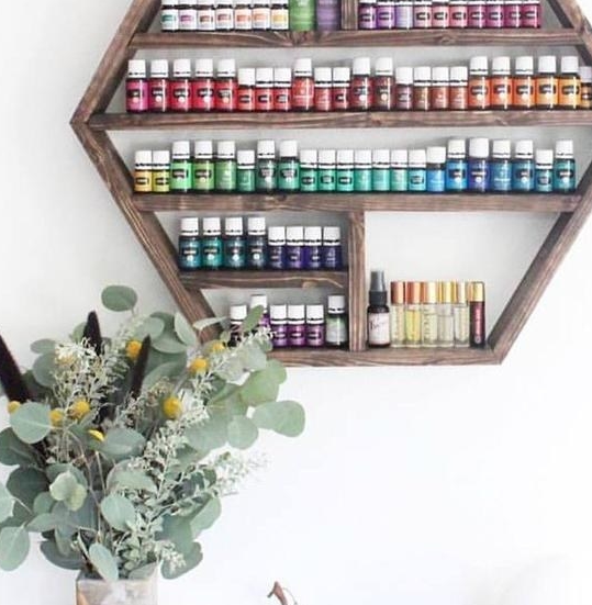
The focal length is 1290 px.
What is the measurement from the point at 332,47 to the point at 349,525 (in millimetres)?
801

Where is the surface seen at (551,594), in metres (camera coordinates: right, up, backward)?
(0.39, -0.45, -1.98)

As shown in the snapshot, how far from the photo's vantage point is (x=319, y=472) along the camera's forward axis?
2189 millimetres

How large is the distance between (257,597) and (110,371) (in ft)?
1.69

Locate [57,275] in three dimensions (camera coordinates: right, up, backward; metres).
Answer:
(-0.40, 0.05, -2.16)

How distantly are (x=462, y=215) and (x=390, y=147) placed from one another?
0.17 m

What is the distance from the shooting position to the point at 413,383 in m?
2.16

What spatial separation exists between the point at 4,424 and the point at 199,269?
42 centimetres

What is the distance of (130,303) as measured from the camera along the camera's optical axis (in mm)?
2051

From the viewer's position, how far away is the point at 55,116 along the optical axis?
7.01 feet

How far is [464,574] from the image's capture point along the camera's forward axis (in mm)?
2196

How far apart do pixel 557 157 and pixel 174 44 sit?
0.64m

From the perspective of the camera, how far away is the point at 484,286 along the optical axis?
214 cm

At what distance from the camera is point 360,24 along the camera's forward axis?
2035mm

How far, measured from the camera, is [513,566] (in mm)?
2191

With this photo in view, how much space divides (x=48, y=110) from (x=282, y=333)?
1.76 ft

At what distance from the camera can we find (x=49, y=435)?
193 cm

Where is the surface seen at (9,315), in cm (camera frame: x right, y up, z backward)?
(-48, -2, -217)
